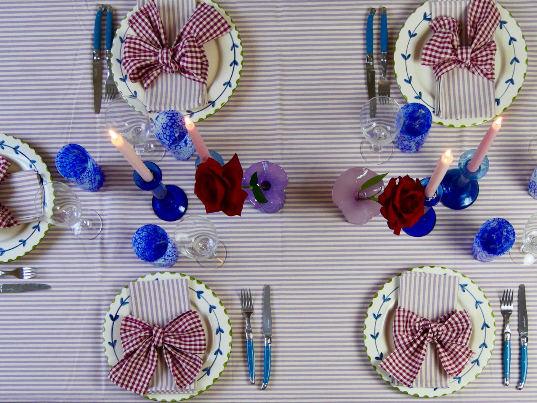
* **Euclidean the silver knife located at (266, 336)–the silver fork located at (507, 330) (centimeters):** 52.2
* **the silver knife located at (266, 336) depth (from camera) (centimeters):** 117.2
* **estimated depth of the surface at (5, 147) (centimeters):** 121.4
